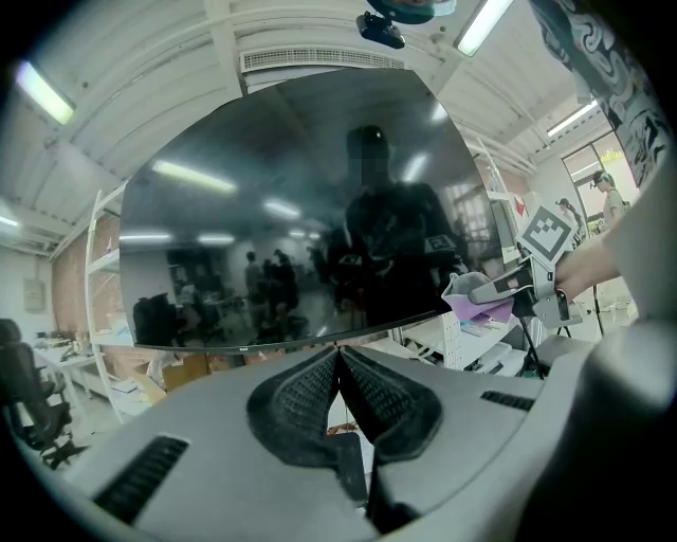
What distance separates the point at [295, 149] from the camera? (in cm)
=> 29.4 cm
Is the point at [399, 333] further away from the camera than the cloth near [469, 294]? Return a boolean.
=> true
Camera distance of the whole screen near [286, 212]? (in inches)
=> 11.9 in
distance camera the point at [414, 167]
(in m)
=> 0.290 m
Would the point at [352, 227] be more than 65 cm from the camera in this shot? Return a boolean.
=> false
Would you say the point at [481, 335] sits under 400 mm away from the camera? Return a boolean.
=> false
